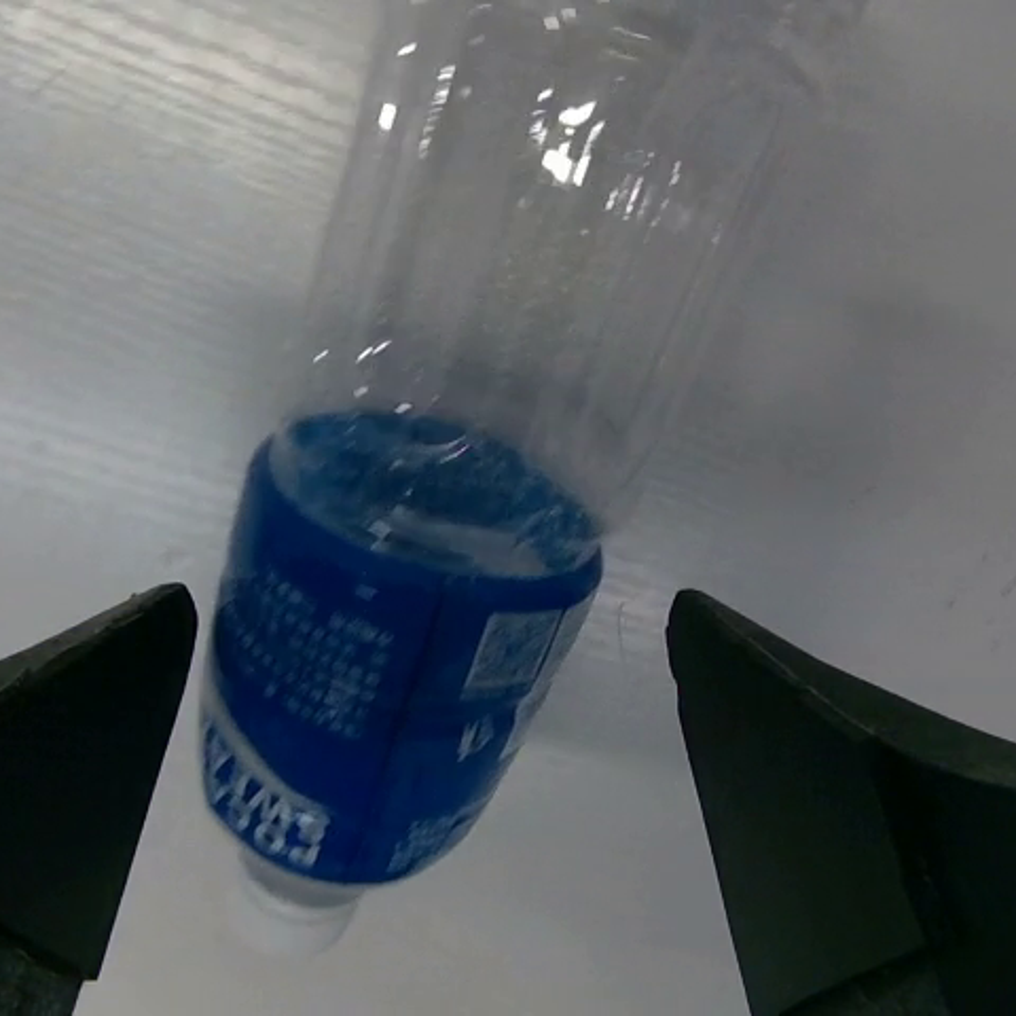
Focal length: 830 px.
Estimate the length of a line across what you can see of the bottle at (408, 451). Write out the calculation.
Actual size ≈ 7.7 cm
Opposite edges: (286, 416), (623, 515)
Size in the image = √((623 - 286)² + (515 - 416)²) = 351 px
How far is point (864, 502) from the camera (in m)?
0.184
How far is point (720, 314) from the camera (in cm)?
16.7
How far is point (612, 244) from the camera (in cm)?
16.2
